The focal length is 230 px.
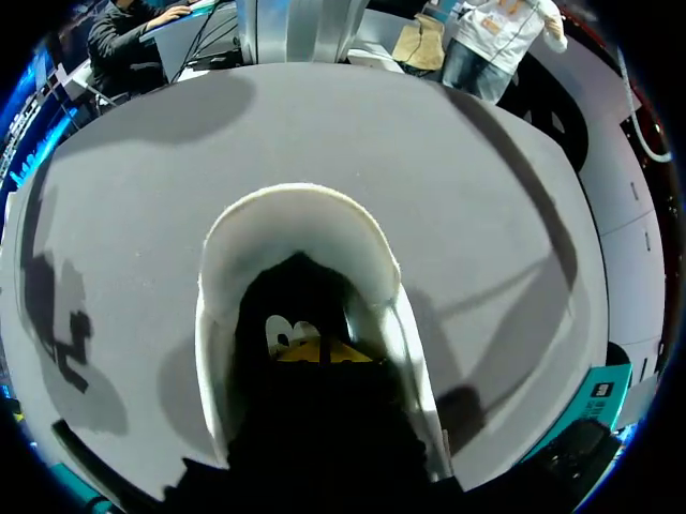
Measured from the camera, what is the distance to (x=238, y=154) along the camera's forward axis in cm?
17.1

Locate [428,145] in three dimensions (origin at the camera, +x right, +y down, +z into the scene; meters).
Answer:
(0.102, -0.122, 0.213)

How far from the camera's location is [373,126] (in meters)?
0.20

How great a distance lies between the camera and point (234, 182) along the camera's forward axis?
16.4 centimetres

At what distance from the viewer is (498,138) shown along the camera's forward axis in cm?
26.1

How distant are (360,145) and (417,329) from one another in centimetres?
16.9

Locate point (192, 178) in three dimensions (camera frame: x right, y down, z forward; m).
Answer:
(-0.122, -0.067, 0.158)

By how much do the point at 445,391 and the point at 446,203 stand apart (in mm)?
171

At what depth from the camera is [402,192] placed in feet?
0.62

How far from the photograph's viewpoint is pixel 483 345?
166 millimetres

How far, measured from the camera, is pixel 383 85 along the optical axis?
0.764 ft

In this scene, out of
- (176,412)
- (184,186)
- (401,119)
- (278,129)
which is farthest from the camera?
(401,119)

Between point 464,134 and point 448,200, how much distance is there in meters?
0.13

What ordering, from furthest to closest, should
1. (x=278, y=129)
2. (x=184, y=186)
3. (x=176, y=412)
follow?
1. (x=278, y=129)
2. (x=184, y=186)
3. (x=176, y=412)

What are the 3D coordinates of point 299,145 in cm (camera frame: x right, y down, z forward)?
(-3.2, -9.9, 18.3)

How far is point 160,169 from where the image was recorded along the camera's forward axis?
15.4 centimetres

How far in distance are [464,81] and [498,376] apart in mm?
1246

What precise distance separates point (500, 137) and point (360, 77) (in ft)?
0.80

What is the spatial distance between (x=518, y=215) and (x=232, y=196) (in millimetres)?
321

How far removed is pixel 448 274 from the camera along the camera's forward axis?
17.7cm

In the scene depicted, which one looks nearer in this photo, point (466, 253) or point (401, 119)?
point (466, 253)

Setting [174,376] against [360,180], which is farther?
[360,180]

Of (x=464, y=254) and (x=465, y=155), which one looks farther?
(x=465, y=155)
